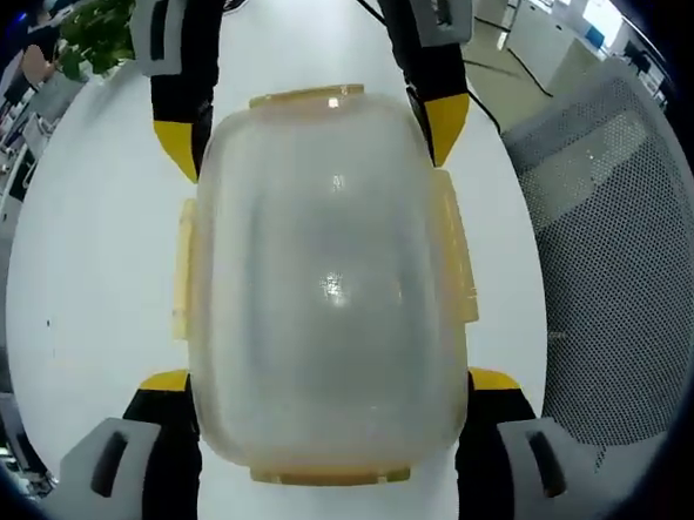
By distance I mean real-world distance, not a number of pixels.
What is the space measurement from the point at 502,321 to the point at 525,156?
166 mm

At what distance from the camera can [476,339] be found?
14.8 cm

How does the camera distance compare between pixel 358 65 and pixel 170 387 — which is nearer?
pixel 170 387

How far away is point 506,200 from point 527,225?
29mm

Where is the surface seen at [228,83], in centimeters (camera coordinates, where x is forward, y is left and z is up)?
(21.2, 13.7, 20.6)

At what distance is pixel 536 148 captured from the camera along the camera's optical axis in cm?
17.2

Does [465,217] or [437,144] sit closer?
[437,144]

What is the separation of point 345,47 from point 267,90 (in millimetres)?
121

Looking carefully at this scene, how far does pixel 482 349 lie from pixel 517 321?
0.122 feet

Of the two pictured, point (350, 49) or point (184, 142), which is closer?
point (184, 142)

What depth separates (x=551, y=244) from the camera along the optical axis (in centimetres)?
17.8

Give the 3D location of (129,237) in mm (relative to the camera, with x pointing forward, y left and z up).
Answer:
(170, 207, 20)

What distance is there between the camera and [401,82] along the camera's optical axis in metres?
0.204

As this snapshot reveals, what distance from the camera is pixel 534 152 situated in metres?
0.175

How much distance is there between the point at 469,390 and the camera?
0.080 metres

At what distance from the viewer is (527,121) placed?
0.543 ft

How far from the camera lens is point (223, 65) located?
22.6 centimetres

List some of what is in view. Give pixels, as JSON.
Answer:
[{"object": "yellow end latch", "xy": [330, 477]}, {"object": "green leafy plant", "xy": [101, 25]}, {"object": "round white tabletop", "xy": [101, 265]}, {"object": "grey mesh office chair", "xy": [618, 242]}, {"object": "yellow side latch", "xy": [456, 248]}]
